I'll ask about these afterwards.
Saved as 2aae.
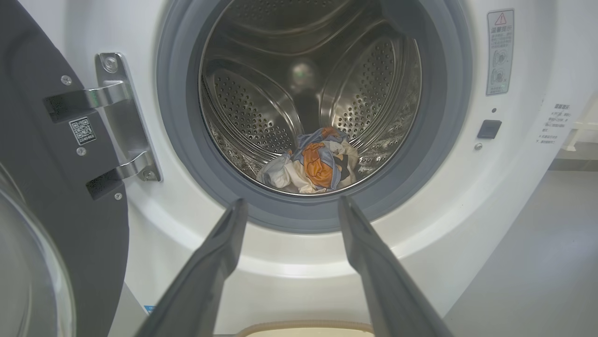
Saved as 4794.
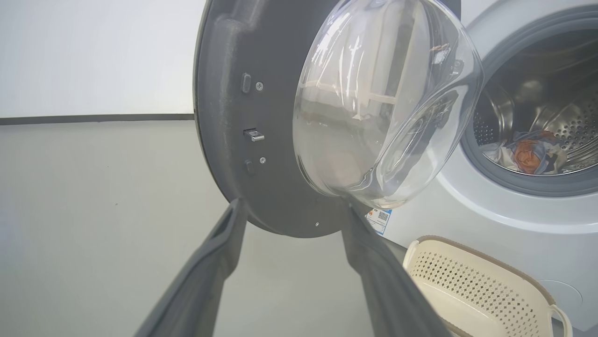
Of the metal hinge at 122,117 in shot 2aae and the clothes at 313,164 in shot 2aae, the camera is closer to the metal hinge.
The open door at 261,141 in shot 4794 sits 22.4 centimetres from the camera.
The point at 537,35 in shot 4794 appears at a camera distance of 35.4 centimetres.
